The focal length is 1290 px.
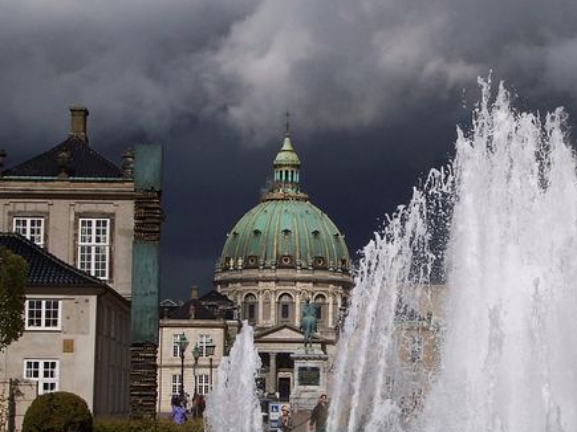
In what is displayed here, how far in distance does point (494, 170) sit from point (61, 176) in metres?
50.3

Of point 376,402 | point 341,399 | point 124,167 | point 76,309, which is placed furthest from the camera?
point 124,167

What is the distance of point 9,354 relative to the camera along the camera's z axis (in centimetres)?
5851

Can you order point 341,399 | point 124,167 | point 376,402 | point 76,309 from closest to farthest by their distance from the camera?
point 376,402 < point 341,399 < point 76,309 < point 124,167

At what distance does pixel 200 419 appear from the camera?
146 ft

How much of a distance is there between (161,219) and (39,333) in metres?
24.2

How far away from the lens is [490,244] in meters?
26.1

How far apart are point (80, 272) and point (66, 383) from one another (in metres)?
5.05

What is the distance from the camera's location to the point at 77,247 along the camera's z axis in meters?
73.6

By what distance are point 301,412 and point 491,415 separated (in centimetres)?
2768

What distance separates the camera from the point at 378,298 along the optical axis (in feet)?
96.2

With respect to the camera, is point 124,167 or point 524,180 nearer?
point 524,180

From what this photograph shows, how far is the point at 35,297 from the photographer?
58.3 m

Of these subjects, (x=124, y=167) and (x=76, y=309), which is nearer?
(x=76, y=309)

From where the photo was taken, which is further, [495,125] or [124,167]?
[124,167]

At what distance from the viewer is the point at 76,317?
58557mm

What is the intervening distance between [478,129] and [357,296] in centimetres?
532

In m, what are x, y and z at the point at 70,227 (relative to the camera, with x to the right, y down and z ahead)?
(-12.17, 0.64, 73.55)

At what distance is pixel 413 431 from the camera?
25.2m

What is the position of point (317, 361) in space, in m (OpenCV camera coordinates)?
(1.41, 7.03, 62.66)

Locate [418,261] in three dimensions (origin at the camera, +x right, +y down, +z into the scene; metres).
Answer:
(3.21, 1.13, 31.83)

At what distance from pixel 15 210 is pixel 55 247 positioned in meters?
3.09

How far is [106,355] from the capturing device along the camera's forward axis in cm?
6243
